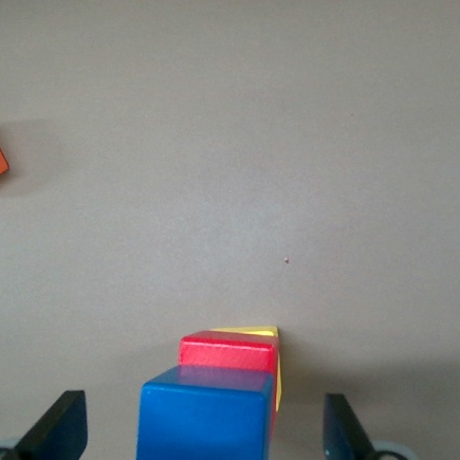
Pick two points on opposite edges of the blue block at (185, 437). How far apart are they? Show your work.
Real size ≈ 4.9 cm
Opposite edges: (137, 434), (267, 443)
Apparent size = sqrt((267 - 137)^2 + (443 - 434)^2) = 130 px
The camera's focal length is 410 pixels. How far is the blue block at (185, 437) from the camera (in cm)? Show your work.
Distance from the camera = focal length * real size / apparent size = 410 * 4.9 / 130 = 15.5 cm
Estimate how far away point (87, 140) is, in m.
0.339
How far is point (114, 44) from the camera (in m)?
0.344
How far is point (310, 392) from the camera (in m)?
0.292
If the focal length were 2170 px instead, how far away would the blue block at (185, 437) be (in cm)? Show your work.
Distance from the camera = focal length * real size / apparent size = 2170 * 4.9 / 130 = 81.8 cm
